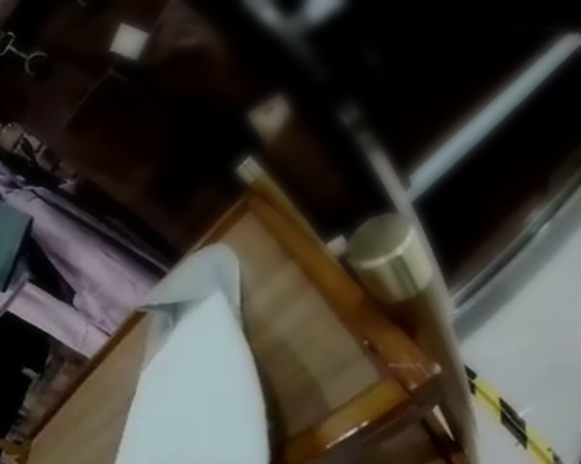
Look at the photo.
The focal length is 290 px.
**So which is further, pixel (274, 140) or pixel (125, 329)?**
pixel (274, 140)

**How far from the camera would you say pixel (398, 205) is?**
~456 millimetres

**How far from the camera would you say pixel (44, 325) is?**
~407 millimetres

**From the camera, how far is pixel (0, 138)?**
~397 millimetres

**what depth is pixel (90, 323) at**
~448 millimetres

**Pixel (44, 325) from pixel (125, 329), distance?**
~263 millimetres

